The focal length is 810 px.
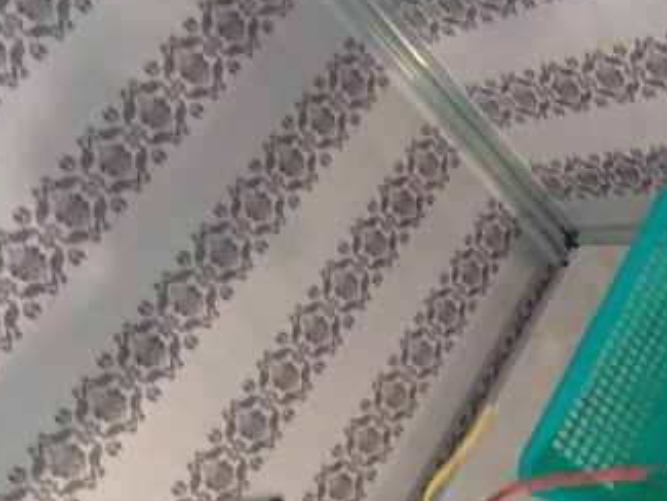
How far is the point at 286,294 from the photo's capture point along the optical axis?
856 mm

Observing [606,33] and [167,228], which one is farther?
[167,228]

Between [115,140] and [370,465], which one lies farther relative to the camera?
[370,465]

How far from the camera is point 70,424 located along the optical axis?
0.748 m

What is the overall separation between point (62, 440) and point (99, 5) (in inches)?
15.35

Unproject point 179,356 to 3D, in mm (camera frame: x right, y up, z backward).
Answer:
(-146, -102, -799)

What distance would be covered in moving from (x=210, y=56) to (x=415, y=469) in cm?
51.4

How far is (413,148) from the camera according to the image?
3.078 feet

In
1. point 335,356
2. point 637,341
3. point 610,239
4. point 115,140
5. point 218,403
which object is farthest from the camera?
point 610,239

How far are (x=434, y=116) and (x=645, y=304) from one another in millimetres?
349

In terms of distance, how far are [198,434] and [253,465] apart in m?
0.071

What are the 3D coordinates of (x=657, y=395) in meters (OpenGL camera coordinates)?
(0.302, -0.135, -0.720)

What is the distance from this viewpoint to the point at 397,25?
89.1cm

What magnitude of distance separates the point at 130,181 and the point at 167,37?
0.141 meters

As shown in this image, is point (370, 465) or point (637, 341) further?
point (370, 465)

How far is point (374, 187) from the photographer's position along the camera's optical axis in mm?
913

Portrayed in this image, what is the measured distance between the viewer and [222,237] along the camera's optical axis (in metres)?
0.821

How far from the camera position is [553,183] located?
38.62 inches

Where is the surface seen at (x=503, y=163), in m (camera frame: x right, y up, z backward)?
(0.209, 0.107, -0.978)

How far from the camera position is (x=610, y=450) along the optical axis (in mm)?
696

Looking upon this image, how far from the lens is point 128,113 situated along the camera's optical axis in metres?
0.771

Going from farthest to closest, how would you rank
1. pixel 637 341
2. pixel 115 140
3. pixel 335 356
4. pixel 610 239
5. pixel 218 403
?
pixel 610 239 > pixel 335 356 > pixel 218 403 > pixel 115 140 > pixel 637 341

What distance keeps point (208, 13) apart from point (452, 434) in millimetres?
547
